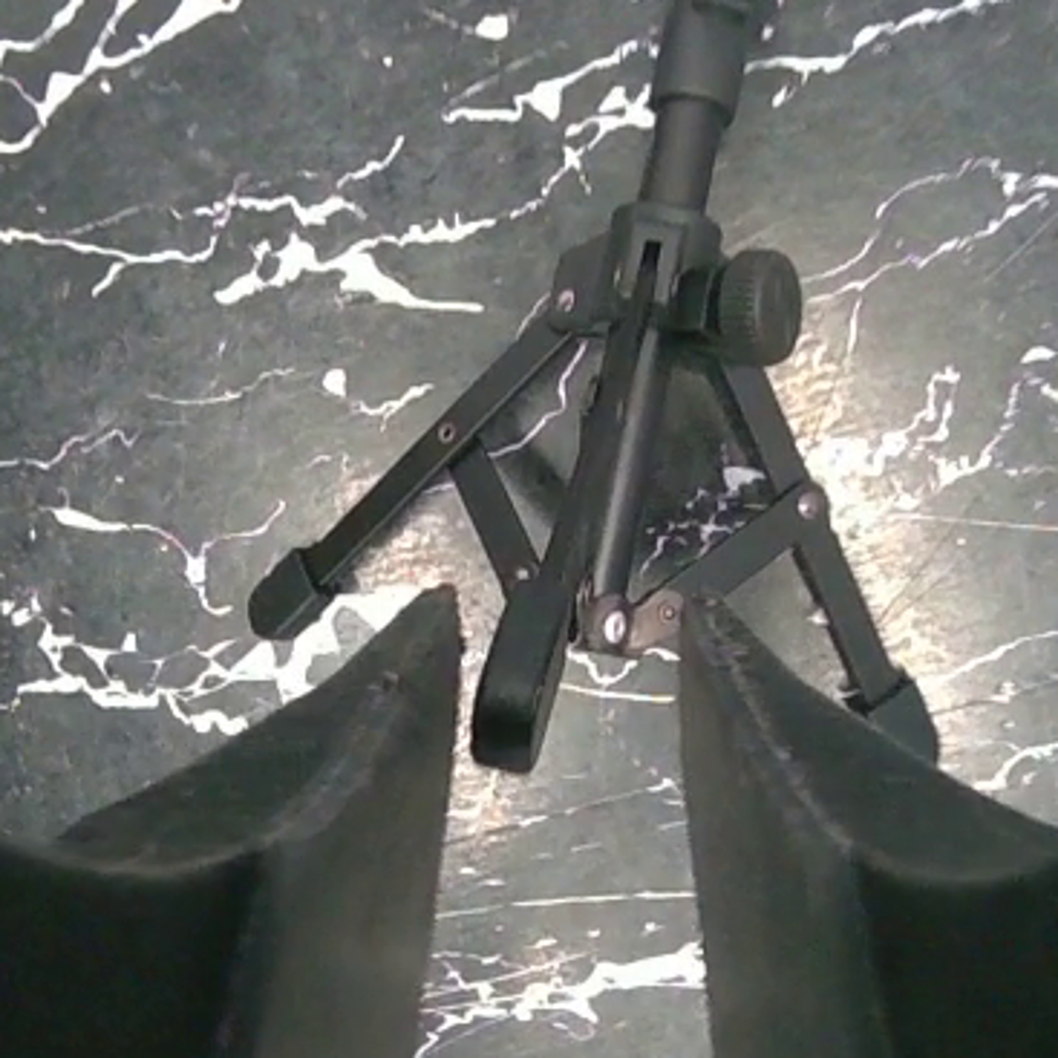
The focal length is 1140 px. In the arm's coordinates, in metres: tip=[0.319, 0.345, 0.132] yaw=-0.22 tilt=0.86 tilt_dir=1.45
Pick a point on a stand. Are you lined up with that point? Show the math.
Stand: pixel (650, 283)
Going straight down, the gripper lands at: (566, 617)
Gap right in the picture ≈ 0.008 m
Gap up in the picture ≈ 0.054 m
Picture right, in the arm's axes = (cos(yaw), sin(yaw)) = (cos(-0.22), sin(-0.22)) = (0.976, -0.218)
Picture up, in the arm's axes = (-sin(yaw), cos(yaw)) = (0.218, 0.976)
Move = gap right · picture right + gap up · picture up = 0.008 · (0.976, -0.218) + 0.054 · (0.218, 0.976) = (0.020, 0.051) m
Goal = tip + move = (0.319, 0.345) + (0.020, 0.051) = (0.339, 0.396) m
Length of the move = √(0.020² + 0.051²) = 0.055 m
Lined up (within 0.02 m)? 0.055 ≥ 0.02, so no
